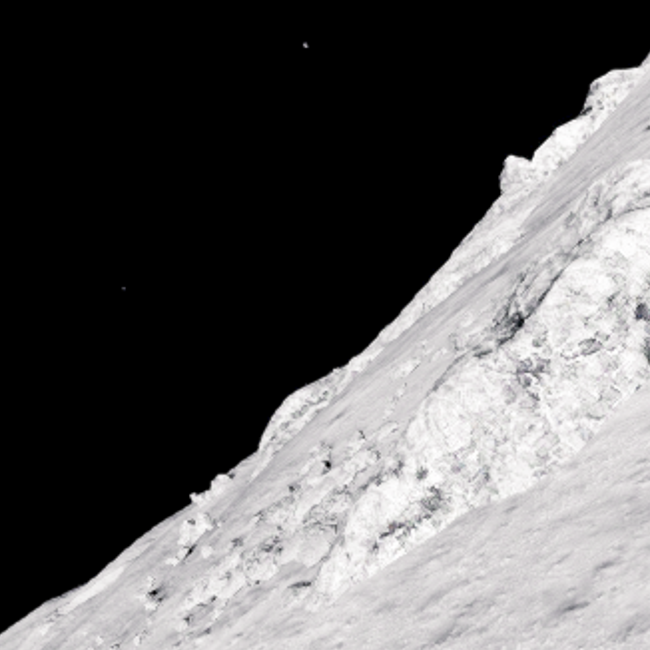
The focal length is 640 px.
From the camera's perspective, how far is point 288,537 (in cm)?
1766

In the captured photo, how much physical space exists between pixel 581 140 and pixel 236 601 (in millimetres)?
30736

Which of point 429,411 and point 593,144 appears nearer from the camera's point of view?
point 429,411

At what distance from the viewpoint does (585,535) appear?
387 inches

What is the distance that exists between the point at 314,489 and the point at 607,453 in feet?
30.2

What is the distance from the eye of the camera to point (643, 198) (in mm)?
16865

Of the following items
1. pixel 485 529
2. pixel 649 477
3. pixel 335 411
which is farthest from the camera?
pixel 335 411

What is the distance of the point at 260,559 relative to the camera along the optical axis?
1696 centimetres

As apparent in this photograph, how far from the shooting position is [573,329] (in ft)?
41.8

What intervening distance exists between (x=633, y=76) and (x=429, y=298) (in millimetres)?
21172

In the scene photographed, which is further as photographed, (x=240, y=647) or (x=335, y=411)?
(x=335, y=411)

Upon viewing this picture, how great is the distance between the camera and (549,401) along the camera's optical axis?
12475mm

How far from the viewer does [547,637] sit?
8498mm

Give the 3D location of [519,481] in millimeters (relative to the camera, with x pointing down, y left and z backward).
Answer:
(3049, -3784, -12124)

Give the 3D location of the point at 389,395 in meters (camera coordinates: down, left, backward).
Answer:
(2.36, -2.16, -20.76)

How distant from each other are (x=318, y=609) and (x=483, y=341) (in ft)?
23.3

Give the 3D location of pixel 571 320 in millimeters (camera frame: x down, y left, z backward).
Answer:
(-77, -5007, -12774)

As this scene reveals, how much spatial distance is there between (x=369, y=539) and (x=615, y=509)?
540 cm

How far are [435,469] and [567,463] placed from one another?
105 inches

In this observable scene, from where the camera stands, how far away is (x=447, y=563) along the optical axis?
11.8 metres

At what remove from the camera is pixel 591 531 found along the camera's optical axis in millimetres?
9818

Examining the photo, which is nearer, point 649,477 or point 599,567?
point 599,567

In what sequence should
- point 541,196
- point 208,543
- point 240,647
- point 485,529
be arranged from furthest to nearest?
point 541,196
point 208,543
point 240,647
point 485,529
